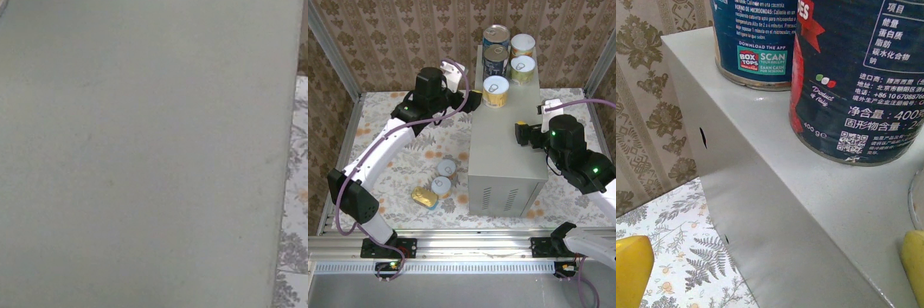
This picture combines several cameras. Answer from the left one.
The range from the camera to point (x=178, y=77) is 15 cm.
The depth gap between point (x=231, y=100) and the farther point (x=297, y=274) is 33 cm.
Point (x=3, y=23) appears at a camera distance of 16 cm.
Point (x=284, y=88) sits 14 cm from the camera.
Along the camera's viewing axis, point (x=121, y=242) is 11 cm out.
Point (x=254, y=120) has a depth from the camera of 13 cm.
